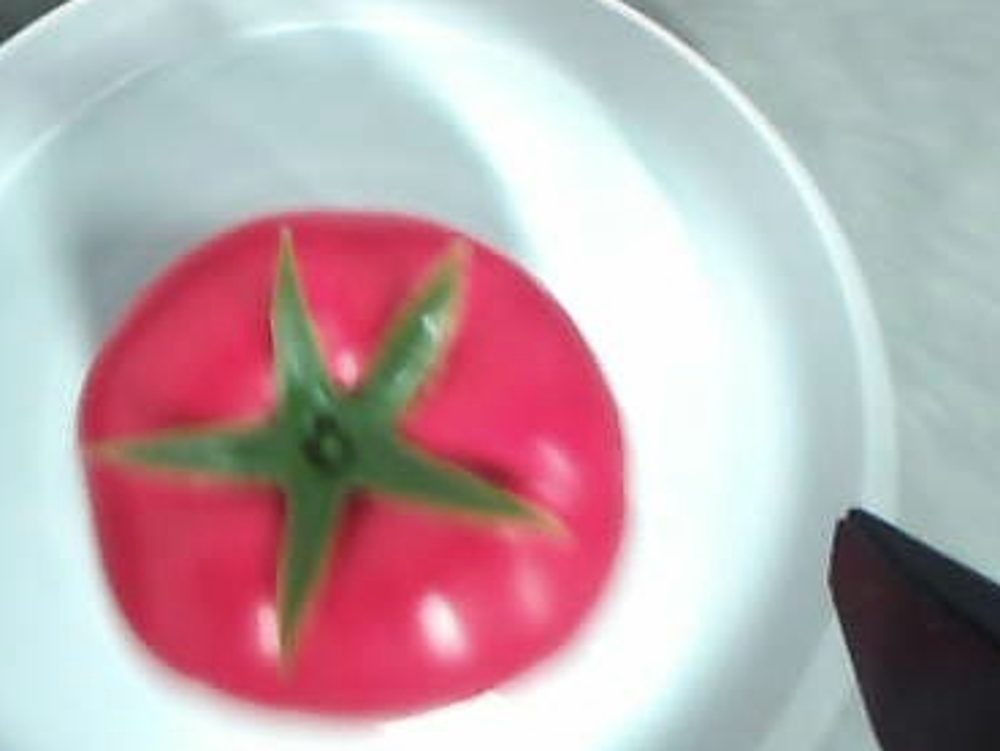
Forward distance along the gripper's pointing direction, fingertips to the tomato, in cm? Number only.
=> 3.8
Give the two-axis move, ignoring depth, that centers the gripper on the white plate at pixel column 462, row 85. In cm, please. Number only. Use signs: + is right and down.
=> +1.3, -2.3
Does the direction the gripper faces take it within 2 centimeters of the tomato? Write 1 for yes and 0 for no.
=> 1
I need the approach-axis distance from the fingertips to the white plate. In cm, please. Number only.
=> 11.0
